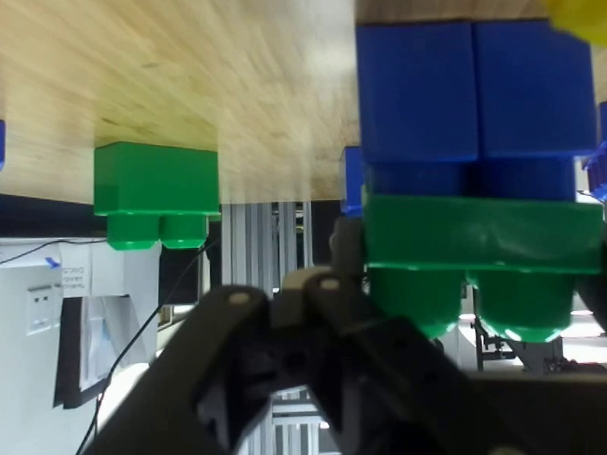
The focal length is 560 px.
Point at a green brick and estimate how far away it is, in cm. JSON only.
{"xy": [483, 234], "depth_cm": 13.8}
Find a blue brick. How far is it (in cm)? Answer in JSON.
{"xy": [475, 91], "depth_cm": 14.4}
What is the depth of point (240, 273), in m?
1.012
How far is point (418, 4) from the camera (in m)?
0.135
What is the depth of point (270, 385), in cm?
11.6
